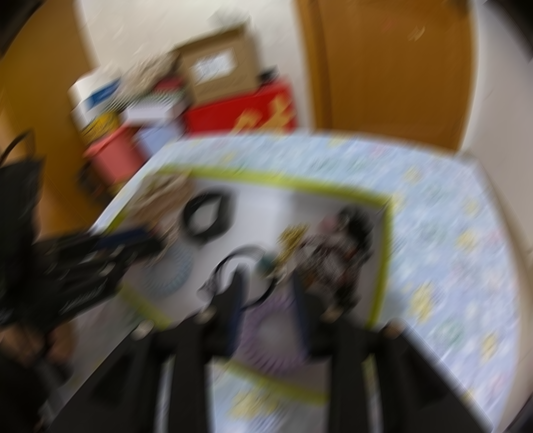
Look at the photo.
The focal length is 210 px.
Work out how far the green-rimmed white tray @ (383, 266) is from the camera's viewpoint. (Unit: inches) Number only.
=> 4.6
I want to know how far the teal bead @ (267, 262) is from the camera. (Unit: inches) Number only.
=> 6.0
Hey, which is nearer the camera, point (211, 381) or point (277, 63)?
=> point (211, 381)
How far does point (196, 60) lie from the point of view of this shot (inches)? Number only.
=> 20.7
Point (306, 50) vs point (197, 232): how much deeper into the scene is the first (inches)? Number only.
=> 16.5
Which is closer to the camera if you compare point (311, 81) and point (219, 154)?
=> point (219, 154)
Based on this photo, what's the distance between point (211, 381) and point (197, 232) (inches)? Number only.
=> 5.0
